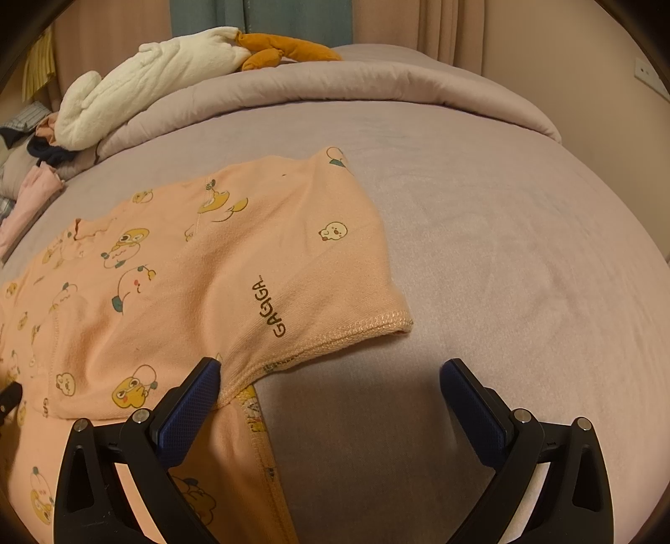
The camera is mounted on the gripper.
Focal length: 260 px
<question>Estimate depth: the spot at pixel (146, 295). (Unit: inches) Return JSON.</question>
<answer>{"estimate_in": 4.3}</answer>
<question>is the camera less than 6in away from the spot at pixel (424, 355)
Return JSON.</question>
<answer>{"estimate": true}</answer>
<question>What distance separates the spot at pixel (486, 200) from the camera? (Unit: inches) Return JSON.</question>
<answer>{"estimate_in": 6.9}</answer>
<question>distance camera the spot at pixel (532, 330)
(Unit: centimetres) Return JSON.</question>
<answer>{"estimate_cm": 10.6}</answer>
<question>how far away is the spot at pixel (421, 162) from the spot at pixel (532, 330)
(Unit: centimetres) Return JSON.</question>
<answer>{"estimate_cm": 17.8}</answer>
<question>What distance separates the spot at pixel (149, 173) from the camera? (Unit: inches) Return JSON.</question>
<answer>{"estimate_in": 9.6}</answer>
